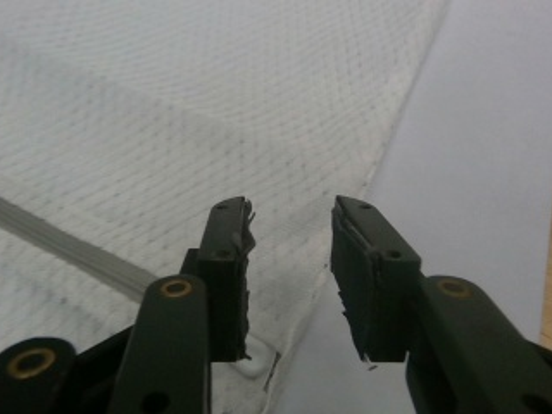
The depth at the surface at (x=385, y=176) is 18.0 centimeters.
The z-distance from the camera to the surface at (x=194, y=102) is 18.2 centimeters.
In the comparison between the surface at (x=337, y=47) and the surface at (x=213, y=271), the closer to the camera is the surface at (x=213, y=271).
The real-world distance between the surface at (x=390, y=307) and the surface at (x=385, y=176) is approximately 11.4 centimeters.
The distance between the camera and the surface at (x=532, y=88) comes out to 22.4 centimeters.
Of the surface at (x=2, y=202) and the surface at (x=390, y=307), the shallower in depth is the surface at (x=390, y=307).
The distance separating the surface at (x=213, y=271) and the surface at (x=532, y=88) is roughly 23.5 centimeters.
